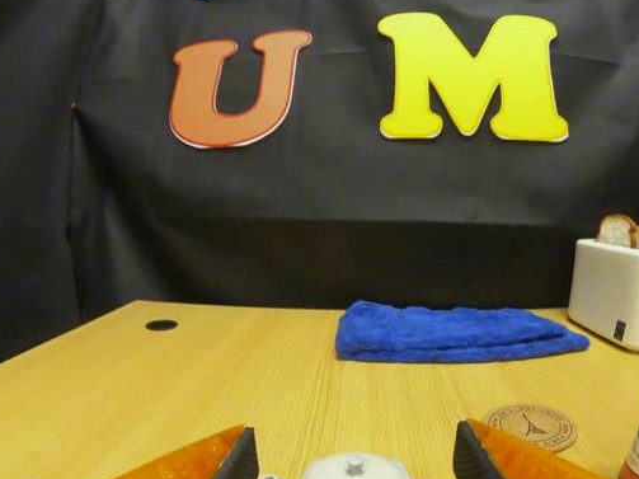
- the surface at x=536, y=160 camera depth (centimetres): 61.9
- range the folded blue towel seen at x=449, y=332 to the surface at x=285, y=60 (centimetres): 65.5
- range to the round brown coaster seen at x=531, y=426 (centimetres): 28.6
- the folded blue towel seen at x=449, y=332 camera distance (centimetres): 50.1
- true distance the round brown coaster seen at x=531, y=426 to the wooden table seen at x=125, y=398 (centimetres): 39.5
- Distance (the white toaster seen at x=626, y=290, the surface at x=242, y=13) (centimetres): 96.1
- the wooden table seen at x=125, y=398 depth (from camera) (centimetres): 35.4
- the white toaster seen at x=626, y=290 distance to camera (centimetres): 42.4
